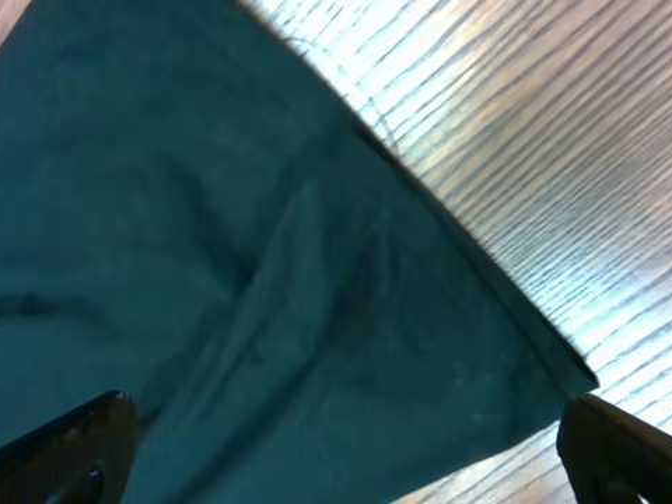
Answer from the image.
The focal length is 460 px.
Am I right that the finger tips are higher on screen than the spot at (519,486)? Yes.
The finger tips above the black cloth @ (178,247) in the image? No.
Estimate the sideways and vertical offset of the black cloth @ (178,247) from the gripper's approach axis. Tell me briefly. Move 8.5 cm to the left and 2.2 cm down.
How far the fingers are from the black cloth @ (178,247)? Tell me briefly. Approximately 16.1 cm.
